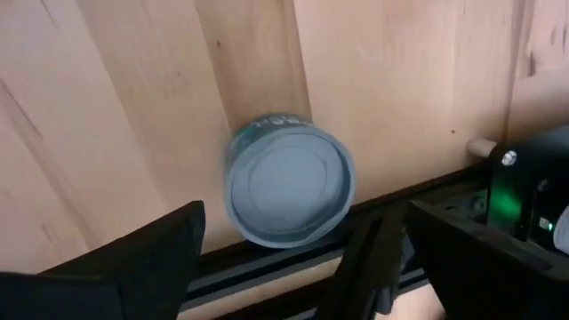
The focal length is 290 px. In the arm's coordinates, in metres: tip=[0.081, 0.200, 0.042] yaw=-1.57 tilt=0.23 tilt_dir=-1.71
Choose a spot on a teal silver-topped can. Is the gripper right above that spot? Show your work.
Teal silver-topped can: at (289, 181)
Spot straight below the gripper: (292, 181)
Gap right in the picture ≈ -0.002 m
Gap up in the picture ≈ 0.000 m
Picture right, in the arm's axes = (cos(yaw), sin(yaw)) = (cos(-1.57), sin(-1.57)) = (0.001, -1.000)
Picture up, in the arm's axes = (-sin(yaw), cos(yaw)) = (1.000, 0.001)
Move = gap right × picture right + gap up × picture up = -0.002 × (0.001, -1.000) + 0.000 × (1.000, 0.001) = (0.000, 0.002) m
Goal = tip + move = (0.081, 0.200) + (0.000, 0.002) = (0.081, 0.202) m
Length of the move = √(0.000² + 0.002²) = 0.002 m
Lined up (within 0.02 m)? 0.002 < 0.02, so yes
